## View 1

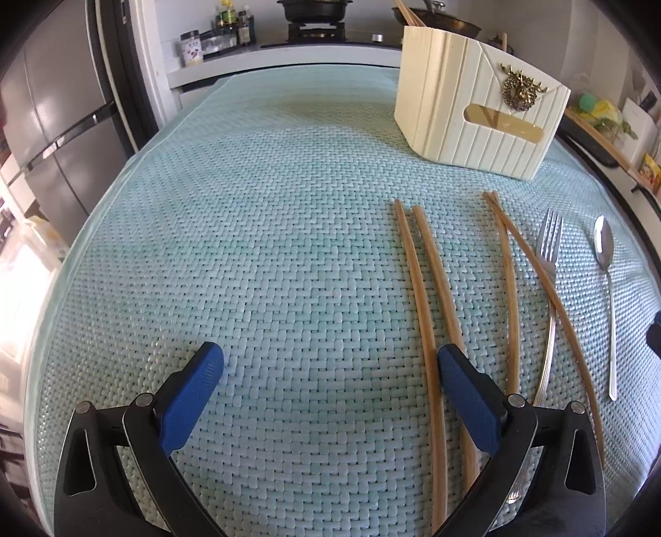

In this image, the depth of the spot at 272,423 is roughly 0.093m.
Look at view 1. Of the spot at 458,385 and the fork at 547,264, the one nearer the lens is the spot at 458,385.
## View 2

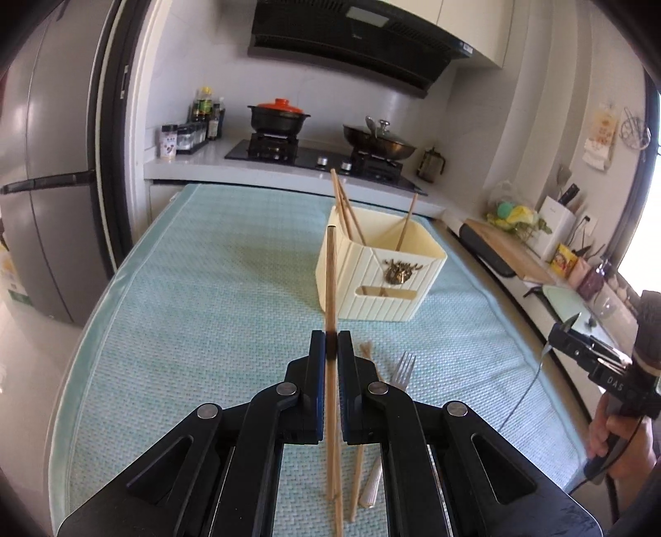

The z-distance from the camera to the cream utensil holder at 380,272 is 0.319m.
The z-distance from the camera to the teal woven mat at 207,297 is 0.333m.
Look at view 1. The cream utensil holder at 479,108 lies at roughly 0.150m from the camera.
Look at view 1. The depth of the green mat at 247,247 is 0.147m.
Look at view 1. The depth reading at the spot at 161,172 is 0.205m.
